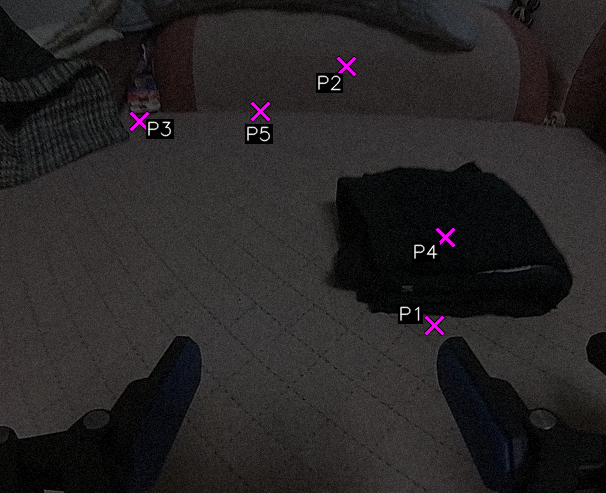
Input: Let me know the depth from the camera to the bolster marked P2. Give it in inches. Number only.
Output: 23.8
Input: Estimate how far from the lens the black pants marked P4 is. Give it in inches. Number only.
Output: 11.0
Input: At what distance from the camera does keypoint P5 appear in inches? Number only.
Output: 25.5
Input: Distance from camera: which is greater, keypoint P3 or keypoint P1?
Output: keypoint P3
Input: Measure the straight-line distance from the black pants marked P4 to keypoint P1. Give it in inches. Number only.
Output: 2.7
